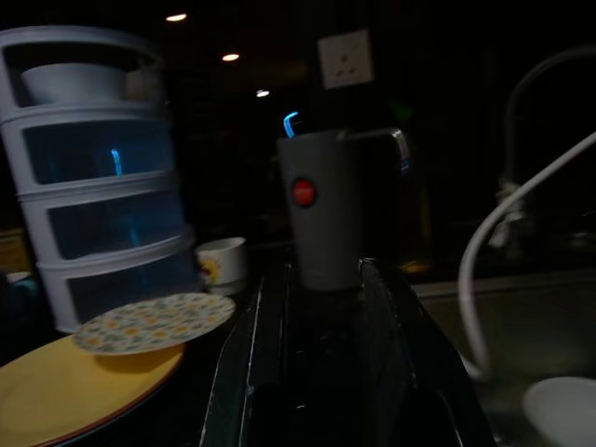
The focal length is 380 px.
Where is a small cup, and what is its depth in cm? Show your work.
Position in the image: (222, 264)
Edges: (202, 268), (247, 264)
Span in pixels = sqrt((247 - 202)^2 + (268 - 264)^2) = 45 px
Physical span: about 7.5 cm
Depth = focal length * physical span / span in pixels = 380 * 7.5 / 45 = 63.3 cm
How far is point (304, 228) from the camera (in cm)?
57.3
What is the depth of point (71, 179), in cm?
54.3
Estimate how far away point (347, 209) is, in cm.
55.8
